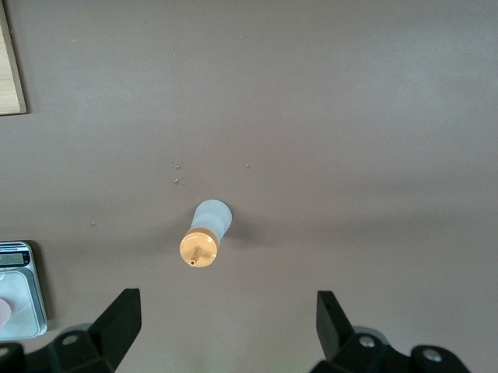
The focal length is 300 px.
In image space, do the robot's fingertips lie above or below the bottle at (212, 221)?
Below.

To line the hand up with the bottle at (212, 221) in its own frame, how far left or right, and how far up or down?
49 mm to the left / 31 mm down.

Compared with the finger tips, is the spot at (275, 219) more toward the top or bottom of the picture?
Top.

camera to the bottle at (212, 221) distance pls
Approx. 486 mm.

